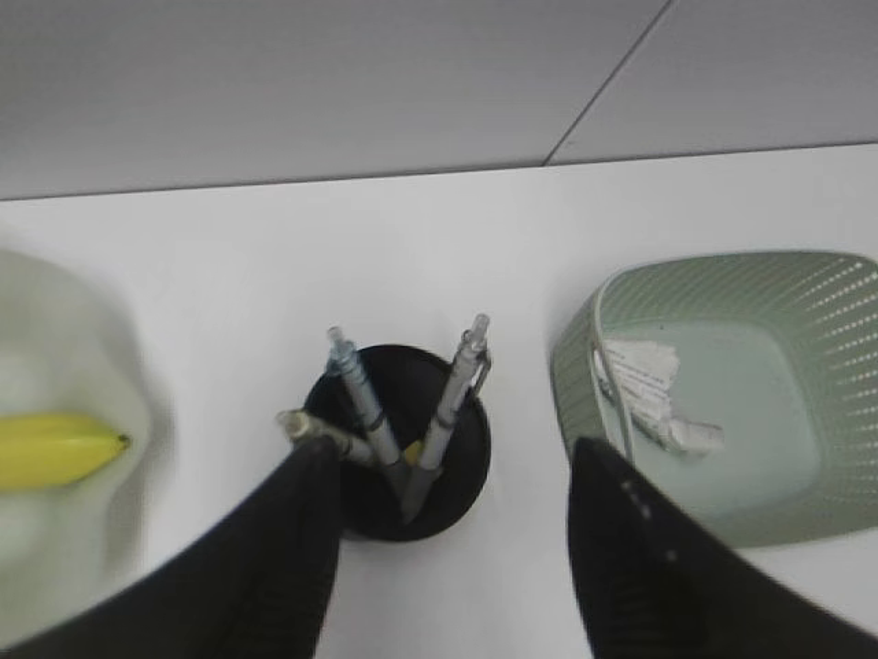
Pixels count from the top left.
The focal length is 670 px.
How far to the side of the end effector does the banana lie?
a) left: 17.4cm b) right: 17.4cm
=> a
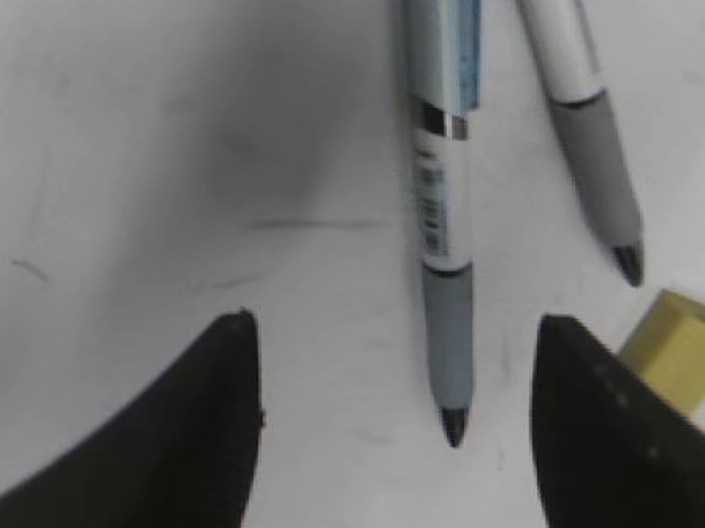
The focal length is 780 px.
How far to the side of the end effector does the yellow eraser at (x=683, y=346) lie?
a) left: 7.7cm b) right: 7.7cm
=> b
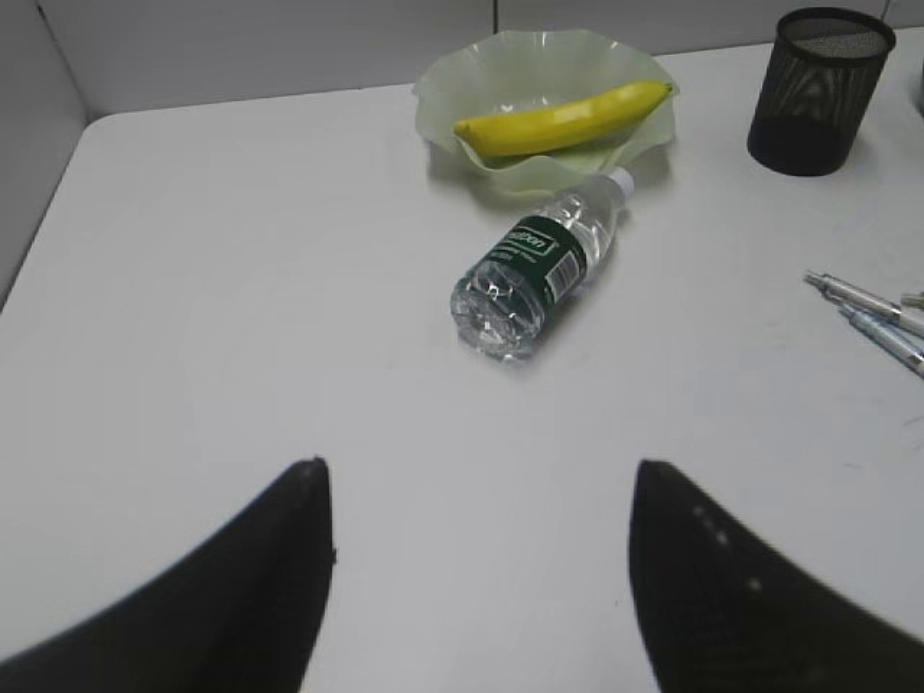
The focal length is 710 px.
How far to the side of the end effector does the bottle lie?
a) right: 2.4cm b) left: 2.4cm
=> a
